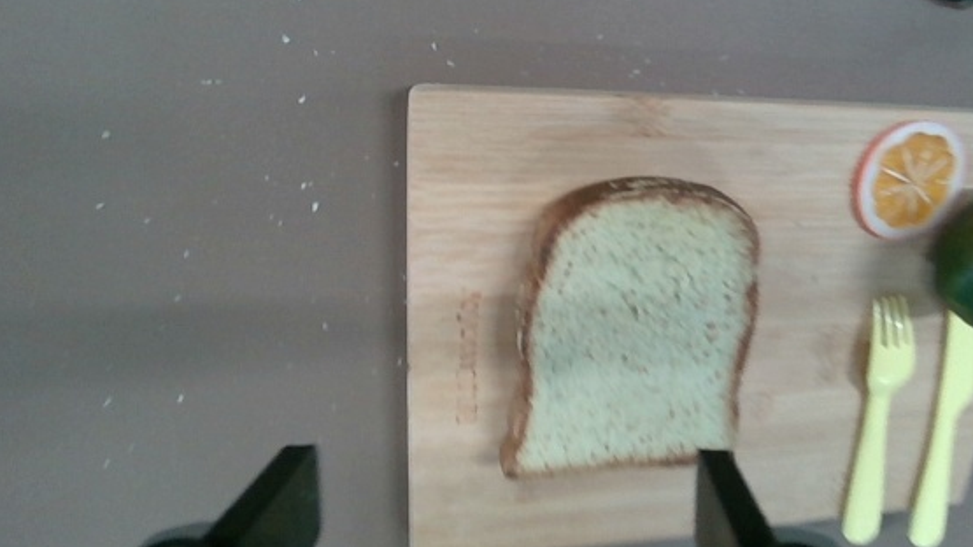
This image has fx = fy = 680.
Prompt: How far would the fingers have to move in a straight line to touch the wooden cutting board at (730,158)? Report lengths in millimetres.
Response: ~187 mm

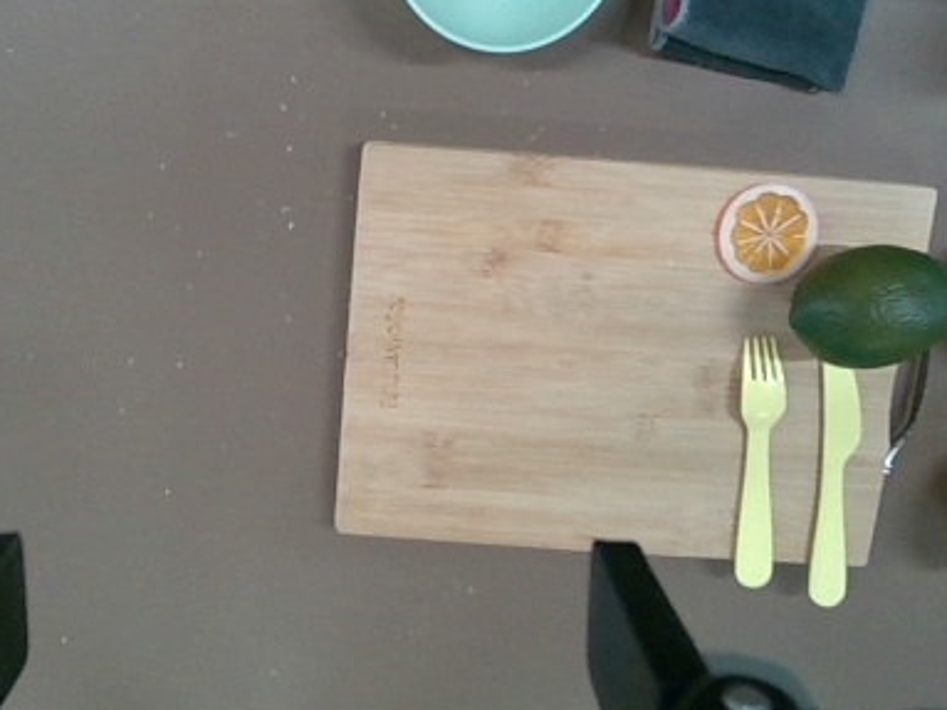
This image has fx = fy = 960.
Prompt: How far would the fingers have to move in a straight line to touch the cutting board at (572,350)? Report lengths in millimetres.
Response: ~413 mm

